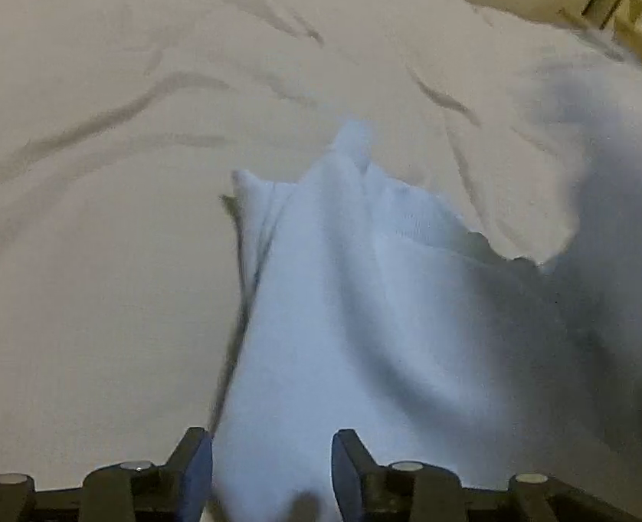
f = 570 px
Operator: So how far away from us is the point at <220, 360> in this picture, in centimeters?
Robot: 22.8 cm
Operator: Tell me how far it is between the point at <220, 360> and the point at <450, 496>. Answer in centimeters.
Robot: 15.2 cm
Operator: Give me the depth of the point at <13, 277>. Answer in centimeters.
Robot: 21.0 cm
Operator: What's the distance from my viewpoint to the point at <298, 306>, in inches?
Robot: 9.2 in
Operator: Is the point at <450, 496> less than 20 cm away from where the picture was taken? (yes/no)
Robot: yes
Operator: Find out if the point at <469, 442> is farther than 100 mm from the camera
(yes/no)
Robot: yes
